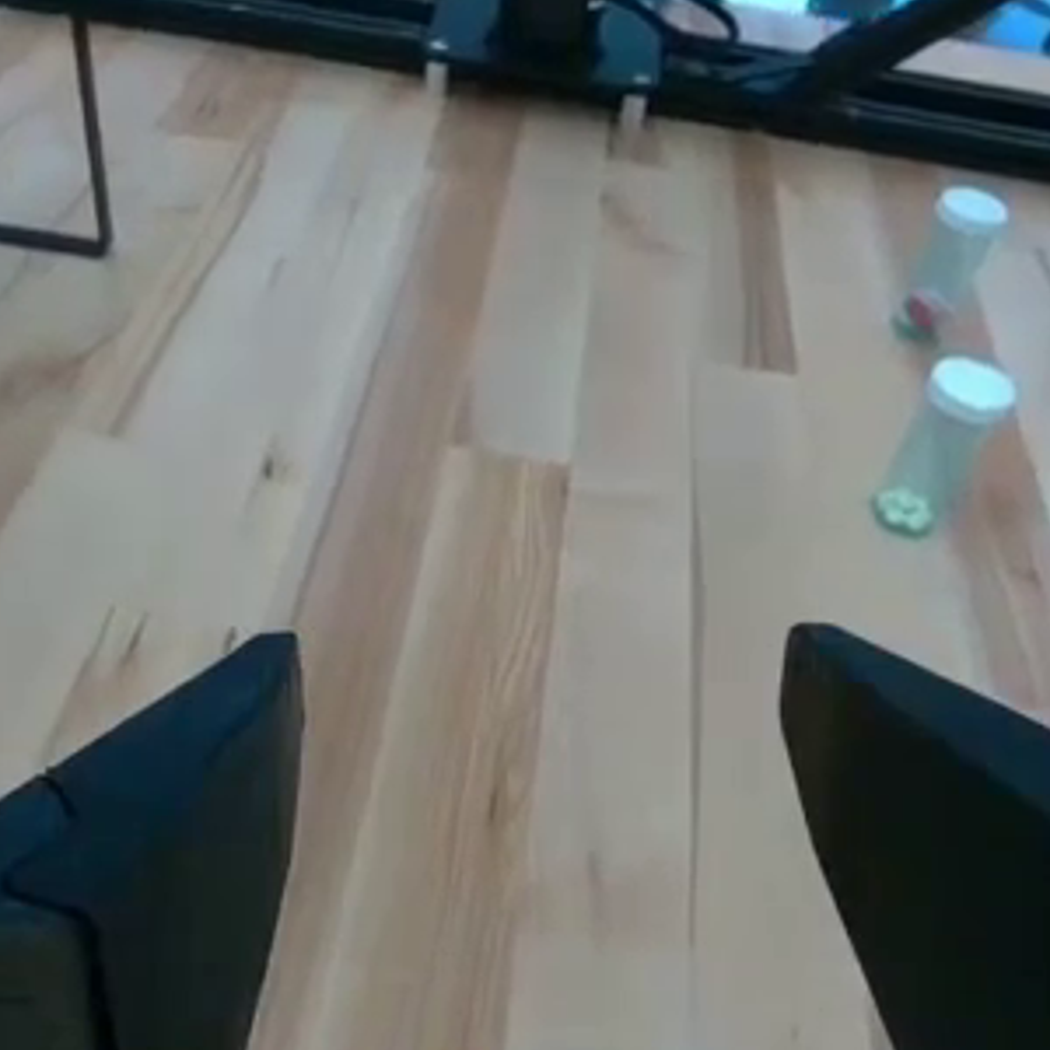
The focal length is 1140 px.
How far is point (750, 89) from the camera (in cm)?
60.9
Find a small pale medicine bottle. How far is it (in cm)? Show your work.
Pixel: (967, 390)
Edge pixels: (906, 533), (985, 362)
Size in the image = √((985 - 906)² + (533 - 362)²) = 188 px
Actual size ≈ 6.6 cm
Distance from the camera = focal length × actual size / size in the image = 1140 × 6.6 / 188 = 40.0 cm
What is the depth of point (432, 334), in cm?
45.7
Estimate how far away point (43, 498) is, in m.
0.37
